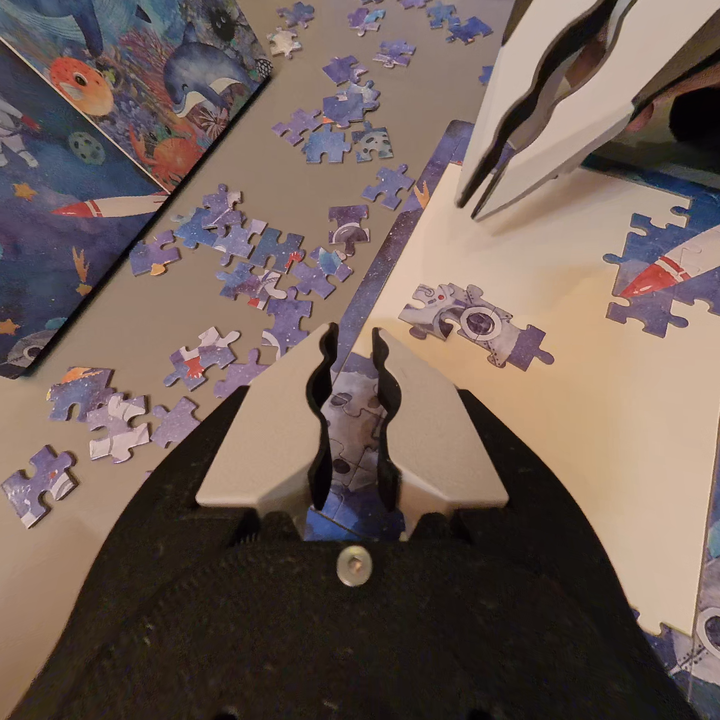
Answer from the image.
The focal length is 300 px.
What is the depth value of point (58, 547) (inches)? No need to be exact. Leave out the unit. 6
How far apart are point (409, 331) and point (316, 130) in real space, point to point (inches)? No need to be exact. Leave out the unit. 7
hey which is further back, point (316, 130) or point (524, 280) point (316, 130)
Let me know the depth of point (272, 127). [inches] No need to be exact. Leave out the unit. 9
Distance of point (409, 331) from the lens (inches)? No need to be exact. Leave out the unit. 7
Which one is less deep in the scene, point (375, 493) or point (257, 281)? point (375, 493)
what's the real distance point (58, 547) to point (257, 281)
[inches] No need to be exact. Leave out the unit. 7
